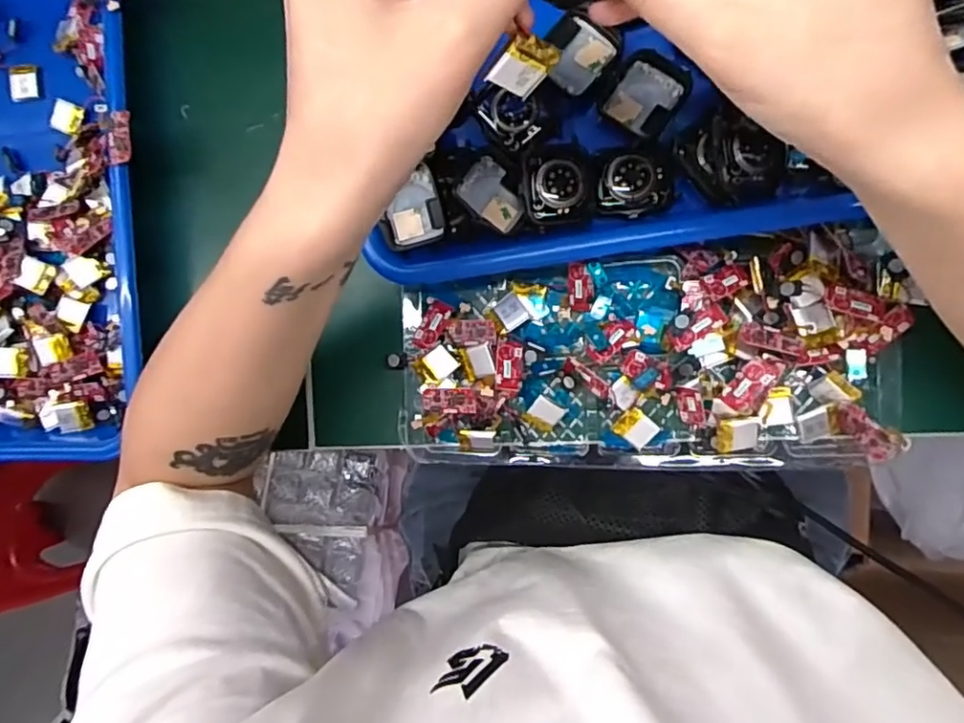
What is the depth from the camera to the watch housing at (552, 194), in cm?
30.6
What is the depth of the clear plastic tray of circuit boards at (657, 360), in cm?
31.7
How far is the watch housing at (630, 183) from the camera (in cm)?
30.6
